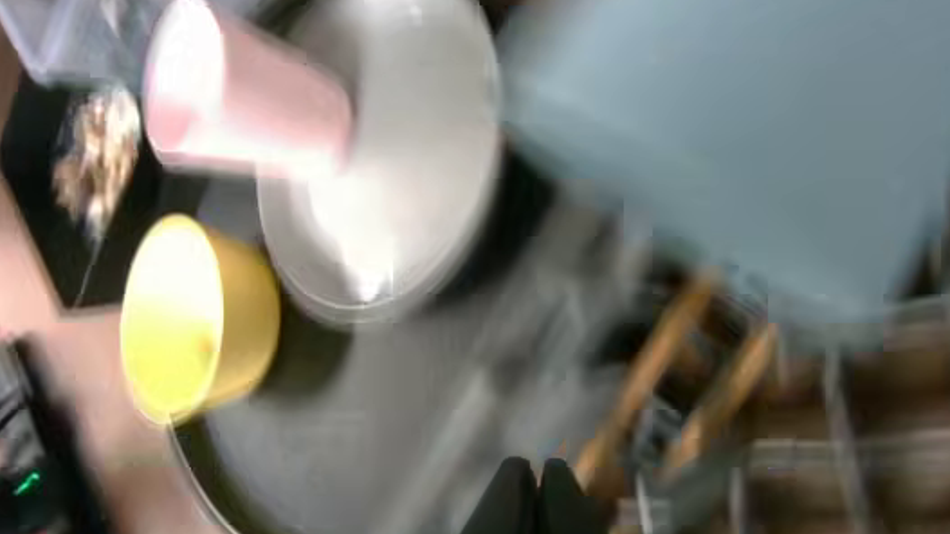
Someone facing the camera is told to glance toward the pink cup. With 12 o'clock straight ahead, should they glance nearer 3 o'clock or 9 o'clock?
3 o'clock.
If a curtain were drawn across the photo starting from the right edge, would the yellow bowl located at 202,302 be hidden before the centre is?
No.
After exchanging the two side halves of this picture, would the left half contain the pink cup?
No.
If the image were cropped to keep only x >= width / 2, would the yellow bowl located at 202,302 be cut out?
Yes.
